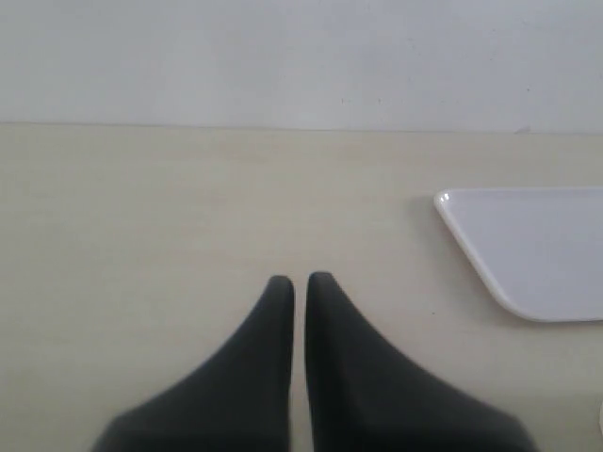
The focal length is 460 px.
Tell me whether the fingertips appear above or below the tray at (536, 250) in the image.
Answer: below
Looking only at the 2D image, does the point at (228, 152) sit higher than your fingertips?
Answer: yes
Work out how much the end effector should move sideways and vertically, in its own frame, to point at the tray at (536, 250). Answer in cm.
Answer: right by 22.1, down by 12.2
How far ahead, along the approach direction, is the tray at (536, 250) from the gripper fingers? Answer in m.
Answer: 0.297
